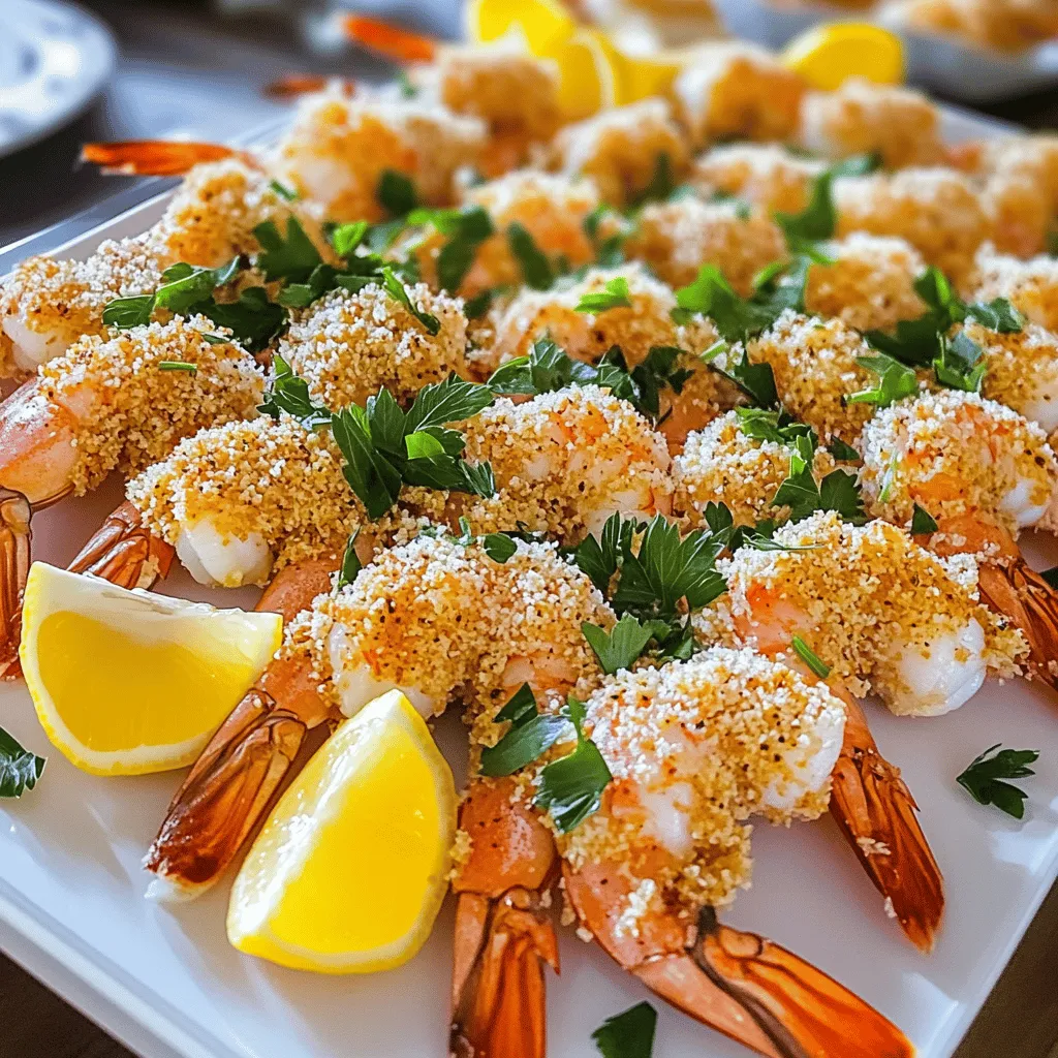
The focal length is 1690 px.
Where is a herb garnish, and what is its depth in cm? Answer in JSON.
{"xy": [411, 444], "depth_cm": 34.7}
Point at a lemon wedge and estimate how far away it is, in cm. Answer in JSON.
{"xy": [352, 851], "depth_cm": 29.5}
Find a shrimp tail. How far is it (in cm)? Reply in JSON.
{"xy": [243, 756], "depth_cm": 31.2}
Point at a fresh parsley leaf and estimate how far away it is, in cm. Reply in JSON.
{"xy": [573, 778], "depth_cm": 30.4}
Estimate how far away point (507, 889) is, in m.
0.302
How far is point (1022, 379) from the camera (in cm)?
39.5
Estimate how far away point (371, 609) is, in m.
0.320
